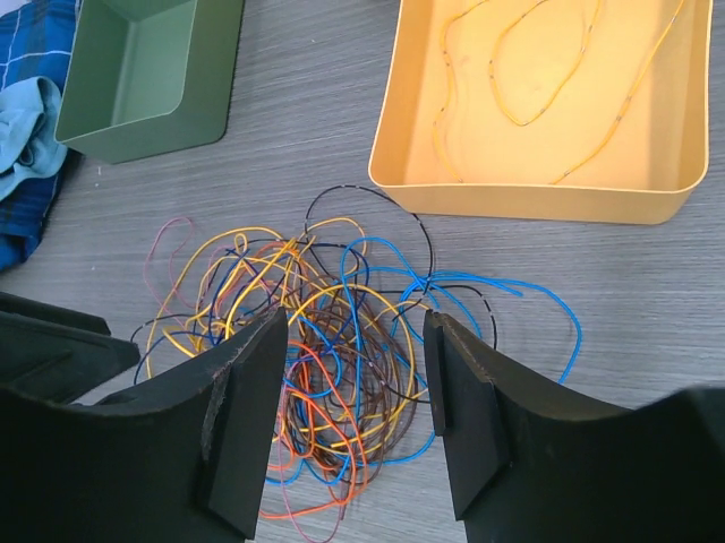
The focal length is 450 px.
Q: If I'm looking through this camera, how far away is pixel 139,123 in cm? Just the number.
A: 40
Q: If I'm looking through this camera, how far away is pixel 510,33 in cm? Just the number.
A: 33
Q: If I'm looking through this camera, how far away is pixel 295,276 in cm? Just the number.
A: 36
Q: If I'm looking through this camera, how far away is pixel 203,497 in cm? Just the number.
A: 8
